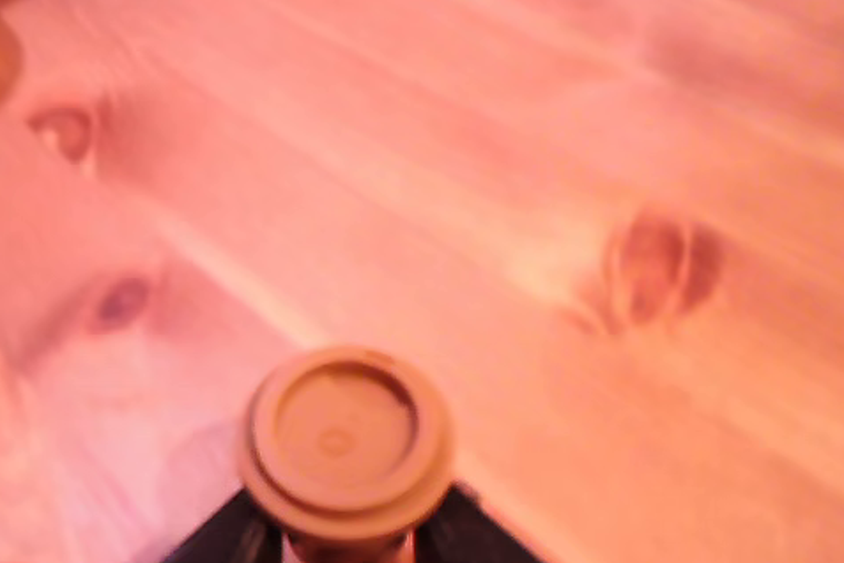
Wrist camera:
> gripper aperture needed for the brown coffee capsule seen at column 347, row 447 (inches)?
1.1 in.
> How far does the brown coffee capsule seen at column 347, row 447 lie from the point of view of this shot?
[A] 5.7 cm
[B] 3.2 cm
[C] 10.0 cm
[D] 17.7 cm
C
